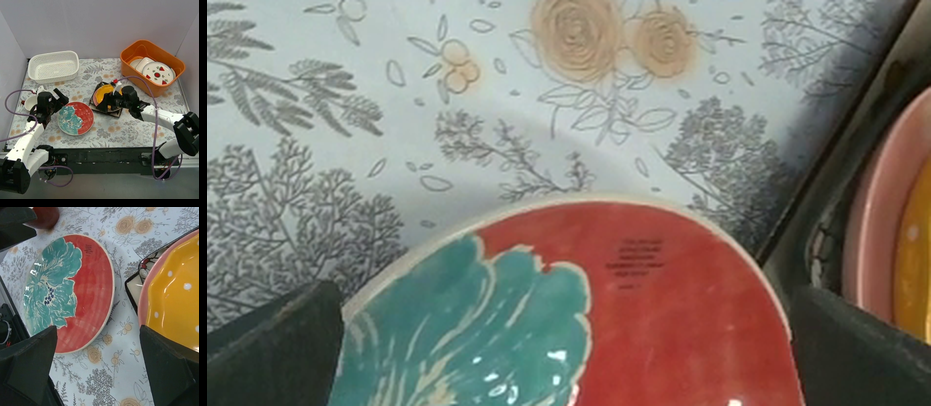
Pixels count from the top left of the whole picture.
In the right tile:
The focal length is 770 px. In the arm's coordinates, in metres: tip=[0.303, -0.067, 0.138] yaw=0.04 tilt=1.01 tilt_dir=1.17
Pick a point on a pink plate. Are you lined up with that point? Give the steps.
Pink plate: pixel (884, 215)
Where the gripper would land, going straight down: (440, 280)
Offset right in the picture ~ 0.208 m
Offset up in the picture ~ 0.017 m
Picture right, in the arm's axes = (cos(yaw), sin(yaw)) = (cos(0.04), sin(0.04)) = (0.999, 0.040)
Picture up, in the arm's axes = (-sin(yaw), cos(yaw)) = (-0.040, 0.999)
Move = offset right * picture right + offset up * picture up = 0.208 * (0.999, 0.040) + 0.017 * (-0.040, 0.999) = (0.207, 0.025) m
New position = tip + move = (0.303, -0.067) + (0.207, 0.025) = (0.510, -0.042) m
Distance to move = sqrt(0.207**2 + 0.025**2) = 0.209 m
Lined up (within 0.02 m)? 0.209 >= 0.02, so no
